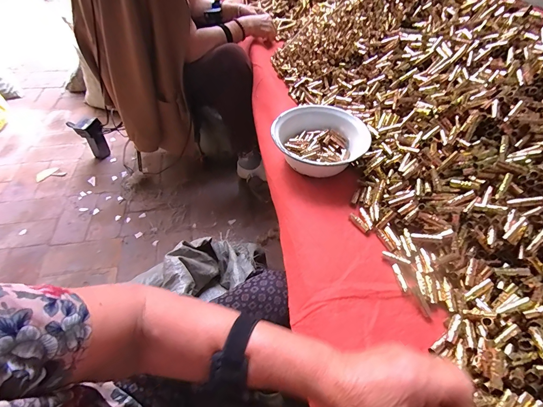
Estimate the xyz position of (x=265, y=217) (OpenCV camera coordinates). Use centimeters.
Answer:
(-2.1, 4.8, 106.1)

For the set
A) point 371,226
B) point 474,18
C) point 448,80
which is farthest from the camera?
point 474,18

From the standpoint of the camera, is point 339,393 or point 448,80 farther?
point 448,80

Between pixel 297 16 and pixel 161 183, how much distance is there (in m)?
0.832

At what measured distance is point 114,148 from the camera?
1.327 metres

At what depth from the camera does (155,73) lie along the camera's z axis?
991mm

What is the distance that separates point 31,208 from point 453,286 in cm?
130.0

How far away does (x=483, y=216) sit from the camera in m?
0.426

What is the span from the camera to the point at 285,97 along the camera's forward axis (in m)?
0.791

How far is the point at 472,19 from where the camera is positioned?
66.3cm

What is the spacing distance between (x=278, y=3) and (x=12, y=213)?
1280 mm

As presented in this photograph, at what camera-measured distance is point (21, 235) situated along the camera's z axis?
1.006m

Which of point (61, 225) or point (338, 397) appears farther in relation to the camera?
point (61, 225)

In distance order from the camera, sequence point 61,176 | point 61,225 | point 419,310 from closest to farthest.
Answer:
point 419,310, point 61,225, point 61,176

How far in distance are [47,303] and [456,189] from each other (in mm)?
538

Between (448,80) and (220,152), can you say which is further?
(220,152)

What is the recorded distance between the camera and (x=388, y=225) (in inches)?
18.65

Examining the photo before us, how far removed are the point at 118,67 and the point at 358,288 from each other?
104.2 cm

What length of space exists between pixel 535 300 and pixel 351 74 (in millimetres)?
584

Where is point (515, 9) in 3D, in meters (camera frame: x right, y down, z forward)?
(0.501, -0.400, 0.616)

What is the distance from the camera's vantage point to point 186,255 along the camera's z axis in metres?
0.703

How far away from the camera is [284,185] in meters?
0.558

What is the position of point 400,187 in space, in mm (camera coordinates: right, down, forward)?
(210, -26, 489)
